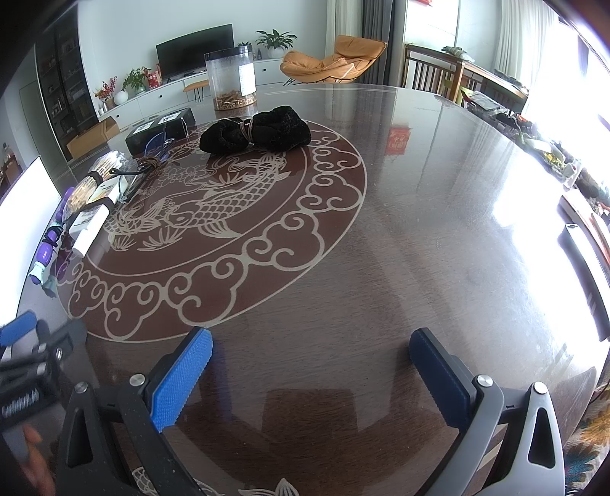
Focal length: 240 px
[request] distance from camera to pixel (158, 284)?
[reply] 13.4 centimetres or so.
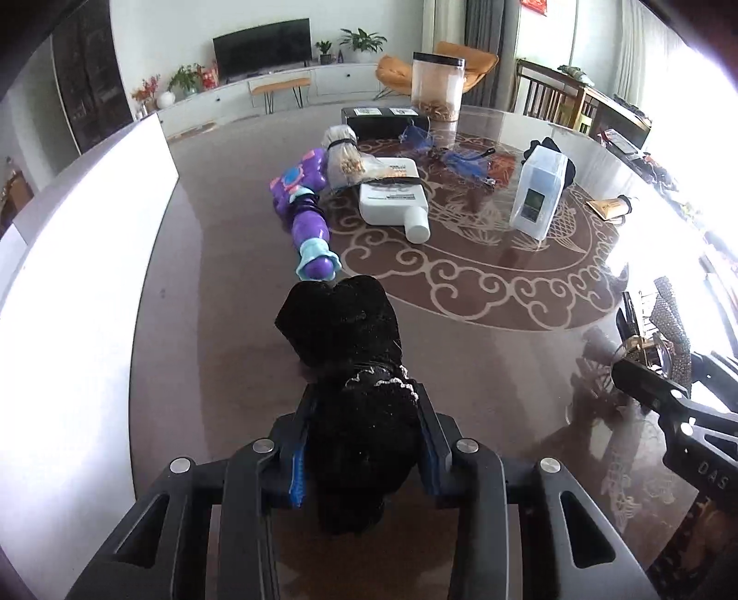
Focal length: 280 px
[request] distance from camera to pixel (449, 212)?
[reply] 21.5 centimetres or so.
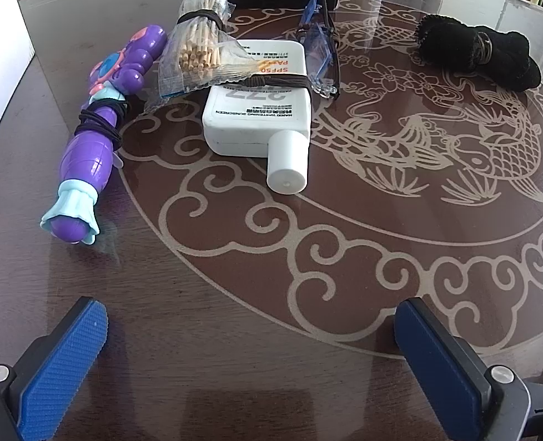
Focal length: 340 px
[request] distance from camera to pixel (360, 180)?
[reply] 15.6 centimetres or so.
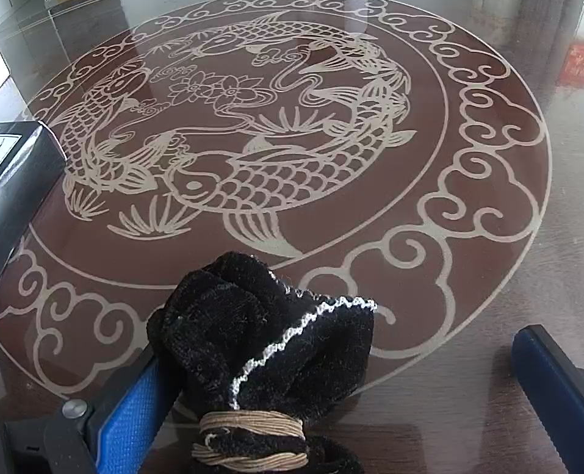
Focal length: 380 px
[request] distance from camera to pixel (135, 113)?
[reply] 20.4 centimetres or so.
